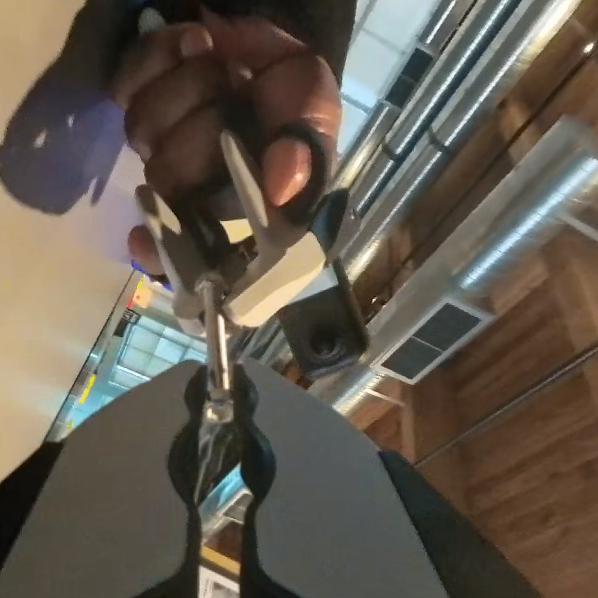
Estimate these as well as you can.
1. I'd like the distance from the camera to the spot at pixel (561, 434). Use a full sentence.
The distance from the camera to the spot at pixel (561, 434) comes out to 2862 millimetres.
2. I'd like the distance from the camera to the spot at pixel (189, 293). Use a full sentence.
The distance from the camera to the spot at pixel (189, 293) comes out to 182 millimetres.
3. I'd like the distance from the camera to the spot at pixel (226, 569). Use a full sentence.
The distance from the camera to the spot at pixel (226, 569) comes out to 632 millimetres.
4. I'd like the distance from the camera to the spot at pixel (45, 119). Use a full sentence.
The distance from the camera to the spot at pixel (45, 119) comes out to 181 millimetres.
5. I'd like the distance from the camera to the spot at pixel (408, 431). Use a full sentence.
The distance from the camera to the spot at pixel (408, 431) comes out to 3471 millimetres.
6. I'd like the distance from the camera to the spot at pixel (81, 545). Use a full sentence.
The distance from the camera to the spot at pixel (81, 545) comes out to 63 millimetres.
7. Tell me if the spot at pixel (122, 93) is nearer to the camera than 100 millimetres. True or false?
False.
